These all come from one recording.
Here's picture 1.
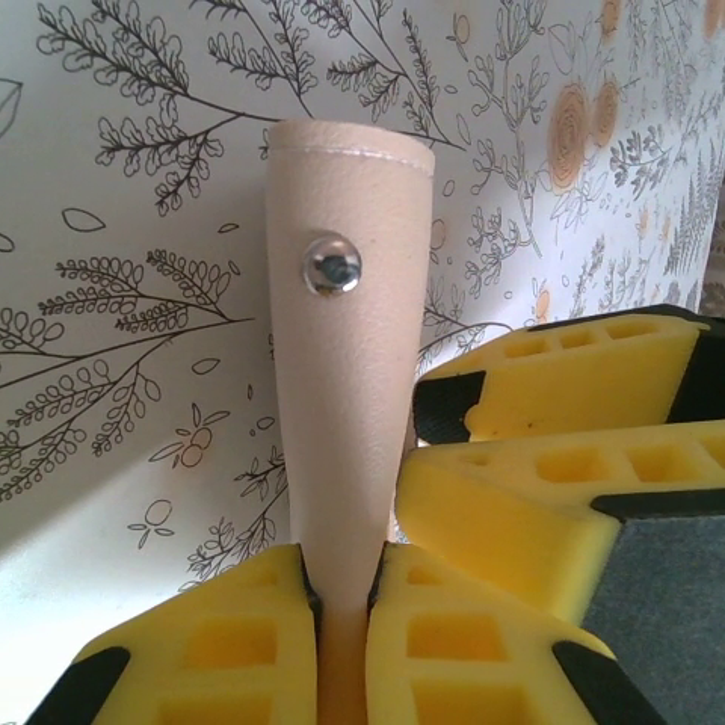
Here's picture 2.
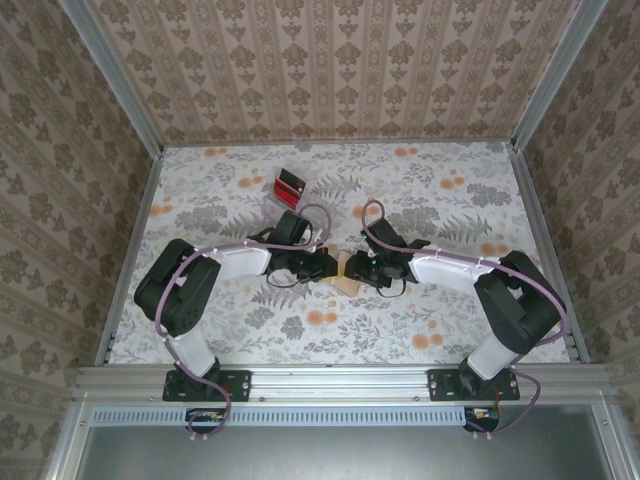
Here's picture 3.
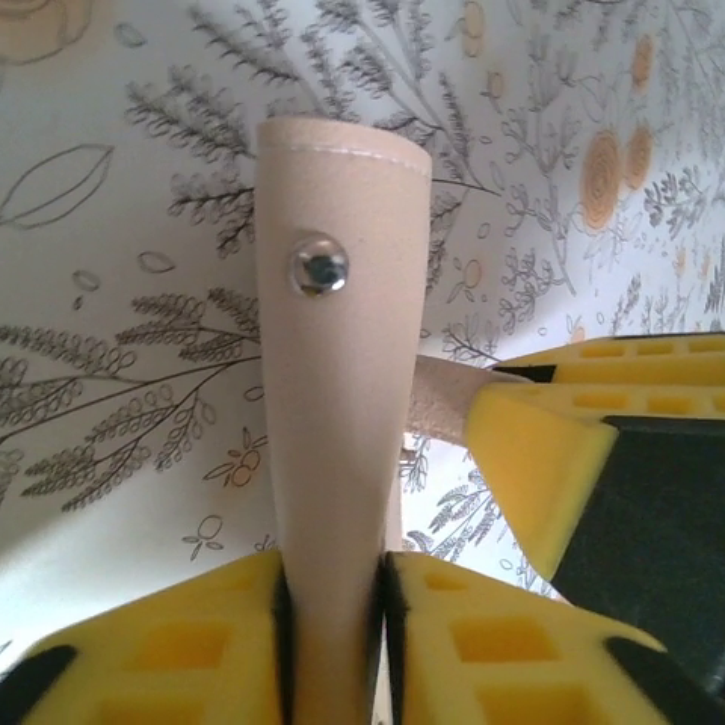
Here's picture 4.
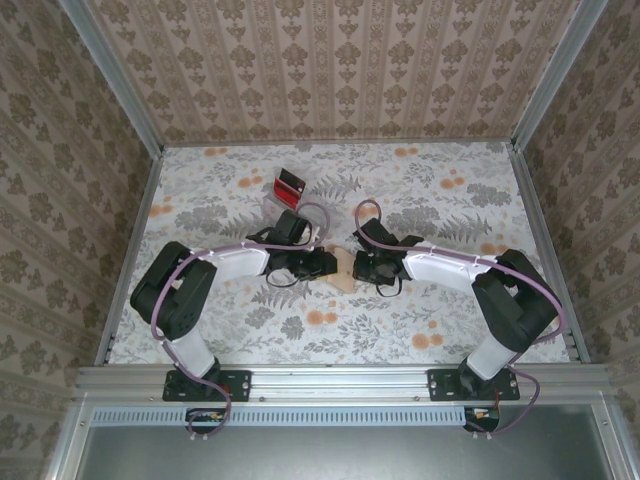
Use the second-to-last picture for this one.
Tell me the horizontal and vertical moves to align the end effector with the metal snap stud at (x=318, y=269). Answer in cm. left by 0.3, up by 5.3
